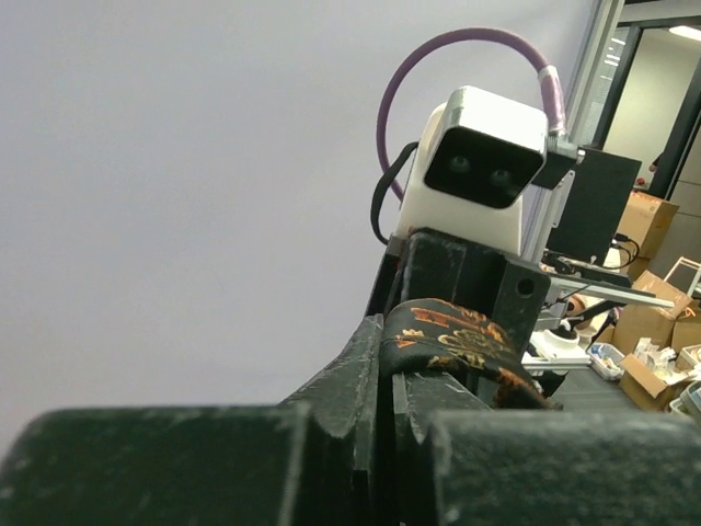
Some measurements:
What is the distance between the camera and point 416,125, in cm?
About 67.7 cm
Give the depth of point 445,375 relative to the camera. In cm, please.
About 9.4 cm
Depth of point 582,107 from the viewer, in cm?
About 69.8 cm
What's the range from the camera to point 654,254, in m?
About 4.085 m
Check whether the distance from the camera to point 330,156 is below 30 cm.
No
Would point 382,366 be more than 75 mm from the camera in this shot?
Yes
